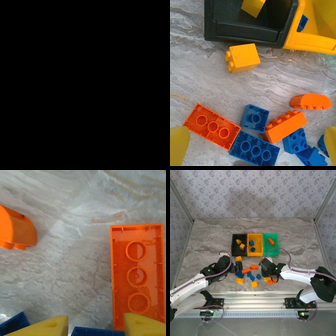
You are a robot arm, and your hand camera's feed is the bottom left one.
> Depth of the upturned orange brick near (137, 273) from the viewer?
112 mm
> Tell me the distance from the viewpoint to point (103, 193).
125 mm
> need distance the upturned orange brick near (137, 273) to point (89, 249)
36 mm
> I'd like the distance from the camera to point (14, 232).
103 mm
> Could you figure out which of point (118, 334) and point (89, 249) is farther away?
point (89, 249)
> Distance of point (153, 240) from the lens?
113 mm
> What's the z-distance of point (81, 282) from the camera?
126 mm
